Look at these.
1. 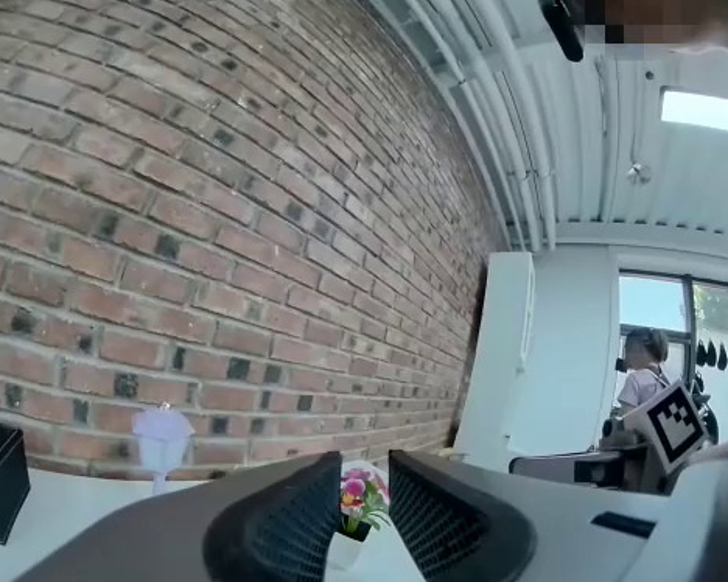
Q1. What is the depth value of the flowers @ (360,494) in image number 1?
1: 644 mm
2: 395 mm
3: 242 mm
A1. 3

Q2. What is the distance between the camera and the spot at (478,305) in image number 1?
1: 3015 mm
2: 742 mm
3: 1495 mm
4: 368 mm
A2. 3

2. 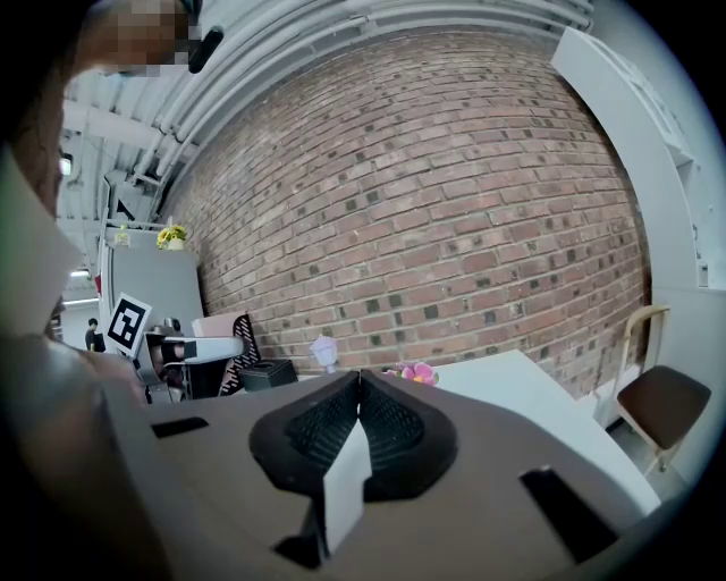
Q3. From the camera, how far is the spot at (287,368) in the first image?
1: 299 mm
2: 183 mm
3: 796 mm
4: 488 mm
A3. 4

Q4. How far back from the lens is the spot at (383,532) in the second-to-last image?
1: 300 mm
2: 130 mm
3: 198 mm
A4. 1

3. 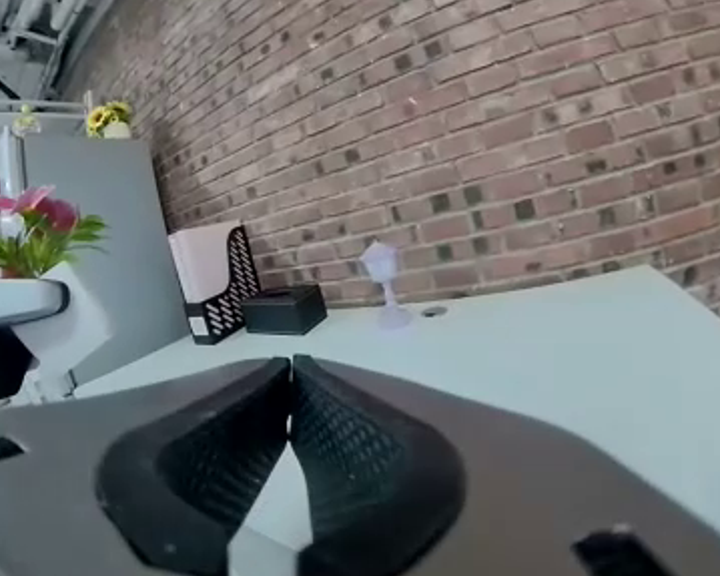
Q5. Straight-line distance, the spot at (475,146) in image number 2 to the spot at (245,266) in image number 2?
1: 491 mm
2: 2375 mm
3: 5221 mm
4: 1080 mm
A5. 4

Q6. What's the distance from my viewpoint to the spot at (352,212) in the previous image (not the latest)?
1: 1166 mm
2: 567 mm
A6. 2

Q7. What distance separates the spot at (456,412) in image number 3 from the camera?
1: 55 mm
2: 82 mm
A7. 2

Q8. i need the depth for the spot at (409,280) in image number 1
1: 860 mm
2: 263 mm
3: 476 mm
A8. 1

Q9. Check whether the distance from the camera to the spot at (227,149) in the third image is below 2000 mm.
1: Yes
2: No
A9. 1

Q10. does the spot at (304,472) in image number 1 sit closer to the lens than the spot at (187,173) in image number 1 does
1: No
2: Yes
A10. 2

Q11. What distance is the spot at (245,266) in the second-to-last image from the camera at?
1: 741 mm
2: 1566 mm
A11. 1

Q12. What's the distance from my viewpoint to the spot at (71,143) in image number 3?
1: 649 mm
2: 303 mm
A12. 1

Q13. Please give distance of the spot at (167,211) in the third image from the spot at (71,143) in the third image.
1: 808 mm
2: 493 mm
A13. 2

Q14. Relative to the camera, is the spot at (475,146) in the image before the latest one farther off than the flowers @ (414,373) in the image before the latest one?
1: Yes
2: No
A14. 1

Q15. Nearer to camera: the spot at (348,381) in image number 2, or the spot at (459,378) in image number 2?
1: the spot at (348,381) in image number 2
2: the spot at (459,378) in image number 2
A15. 1

